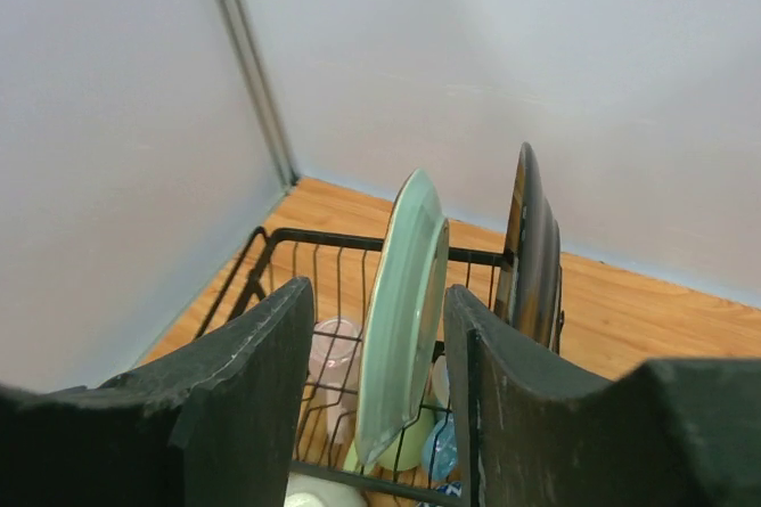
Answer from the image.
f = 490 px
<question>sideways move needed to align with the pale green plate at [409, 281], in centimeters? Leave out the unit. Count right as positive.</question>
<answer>1.3</answer>
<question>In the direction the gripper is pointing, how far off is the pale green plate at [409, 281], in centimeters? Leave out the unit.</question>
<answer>7.1</answer>
